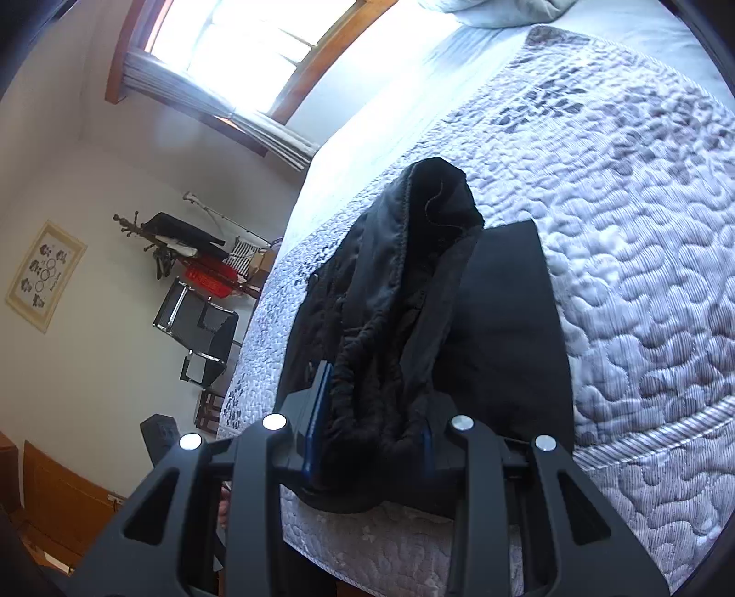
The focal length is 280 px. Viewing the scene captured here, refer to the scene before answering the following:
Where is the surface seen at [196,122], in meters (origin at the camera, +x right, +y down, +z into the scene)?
(-1.550, -1.606, 1.784)

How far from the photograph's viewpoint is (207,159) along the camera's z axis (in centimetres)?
210.3

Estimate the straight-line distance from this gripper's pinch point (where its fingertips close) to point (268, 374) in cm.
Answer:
55.2

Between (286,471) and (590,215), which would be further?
(590,215)

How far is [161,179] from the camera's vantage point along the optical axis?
6.891 feet

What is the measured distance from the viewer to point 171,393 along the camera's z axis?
190.3 centimetres

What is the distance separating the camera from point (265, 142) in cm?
187.4

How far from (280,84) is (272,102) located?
0.177 m

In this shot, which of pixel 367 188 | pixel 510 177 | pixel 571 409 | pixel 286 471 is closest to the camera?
pixel 286 471

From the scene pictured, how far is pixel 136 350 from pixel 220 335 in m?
0.858

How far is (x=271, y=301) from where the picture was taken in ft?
2.932

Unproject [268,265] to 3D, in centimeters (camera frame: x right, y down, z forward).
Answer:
(-98.4, -34.7, 259.1)

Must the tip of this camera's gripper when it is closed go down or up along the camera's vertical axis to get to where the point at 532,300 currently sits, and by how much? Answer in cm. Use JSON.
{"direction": "up", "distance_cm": 3.7}

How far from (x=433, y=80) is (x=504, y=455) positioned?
1021 millimetres

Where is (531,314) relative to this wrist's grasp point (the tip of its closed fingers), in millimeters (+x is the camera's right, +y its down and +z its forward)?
(108, -27, 39)

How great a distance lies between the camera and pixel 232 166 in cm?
220.8

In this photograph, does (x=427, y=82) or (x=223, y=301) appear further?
(x=223, y=301)

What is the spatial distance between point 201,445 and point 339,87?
7.240 ft

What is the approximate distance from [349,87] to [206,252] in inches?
68.17

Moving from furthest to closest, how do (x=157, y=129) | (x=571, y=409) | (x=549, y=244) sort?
(x=157, y=129) → (x=549, y=244) → (x=571, y=409)

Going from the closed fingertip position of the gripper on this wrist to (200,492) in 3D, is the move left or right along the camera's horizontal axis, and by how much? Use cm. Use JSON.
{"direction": "left", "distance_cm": 4.6}

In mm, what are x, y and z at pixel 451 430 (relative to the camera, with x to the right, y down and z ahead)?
(24, 38, 74)

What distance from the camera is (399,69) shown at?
4.626ft

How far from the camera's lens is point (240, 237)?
106.30 inches

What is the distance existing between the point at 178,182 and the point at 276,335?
2633 mm

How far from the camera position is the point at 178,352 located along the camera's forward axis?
2029 mm

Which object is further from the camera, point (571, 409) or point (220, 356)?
point (220, 356)
